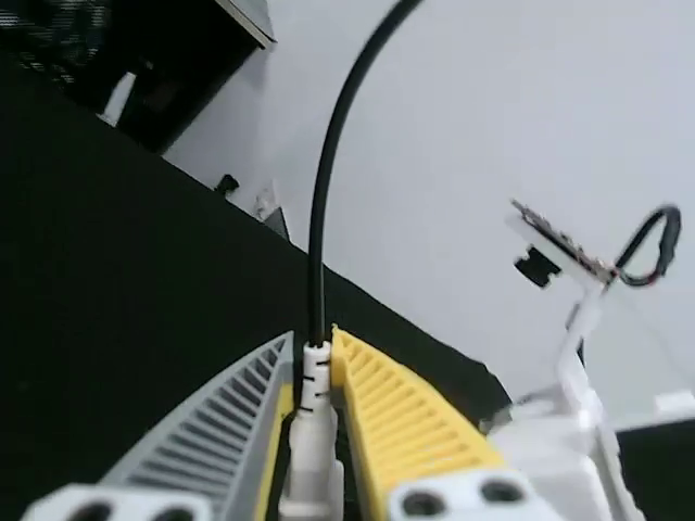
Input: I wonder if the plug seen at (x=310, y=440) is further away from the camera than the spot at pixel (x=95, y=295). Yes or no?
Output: no
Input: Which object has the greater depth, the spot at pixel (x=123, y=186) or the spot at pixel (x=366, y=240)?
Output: spot at pixel (x=366, y=240)
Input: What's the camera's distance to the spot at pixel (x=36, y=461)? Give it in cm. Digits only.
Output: 20.9
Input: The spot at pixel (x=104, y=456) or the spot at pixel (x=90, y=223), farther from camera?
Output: spot at pixel (x=90, y=223)
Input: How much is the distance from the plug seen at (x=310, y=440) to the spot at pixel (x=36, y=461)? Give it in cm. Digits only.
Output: 15.8
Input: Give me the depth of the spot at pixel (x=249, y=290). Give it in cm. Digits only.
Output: 43.4
